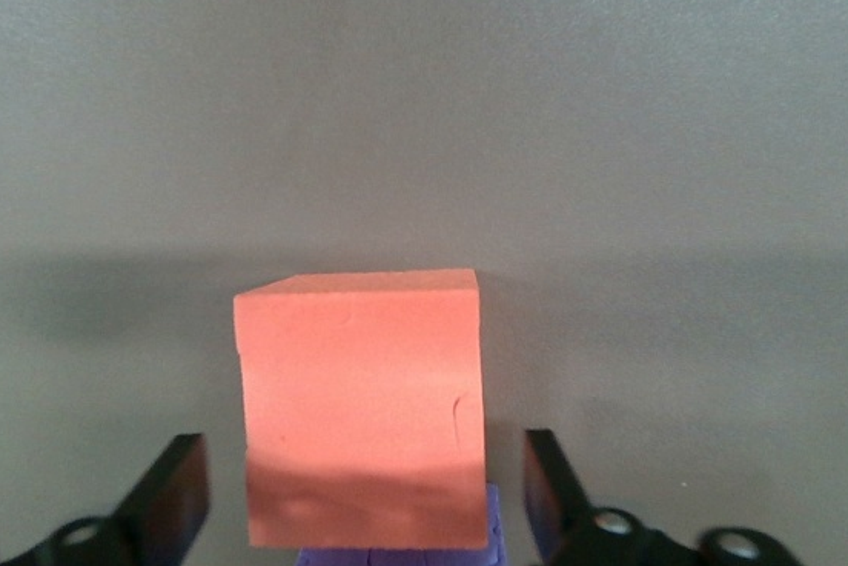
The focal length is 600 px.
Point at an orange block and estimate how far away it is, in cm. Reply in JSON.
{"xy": [360, 411], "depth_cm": 14.0}
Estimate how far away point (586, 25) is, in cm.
17.9
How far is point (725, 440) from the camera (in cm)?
19.7
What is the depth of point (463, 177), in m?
0.190
